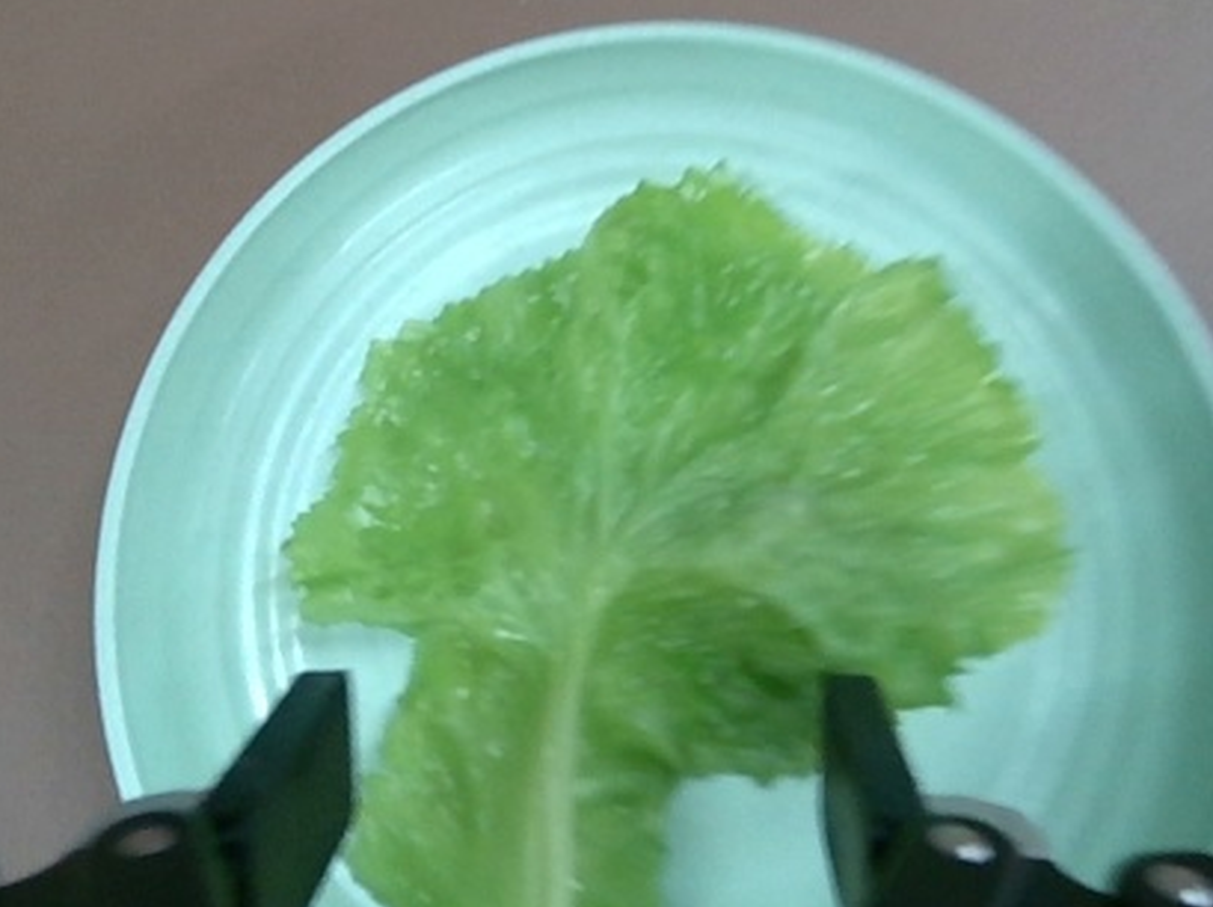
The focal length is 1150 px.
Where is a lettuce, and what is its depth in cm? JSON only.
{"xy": [701, 466], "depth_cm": 19.6}
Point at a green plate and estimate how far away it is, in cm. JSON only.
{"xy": [1125, 727], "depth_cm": 19.8}
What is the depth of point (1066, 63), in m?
0.26
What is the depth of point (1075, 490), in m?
0.21
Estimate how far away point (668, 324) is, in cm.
20.7
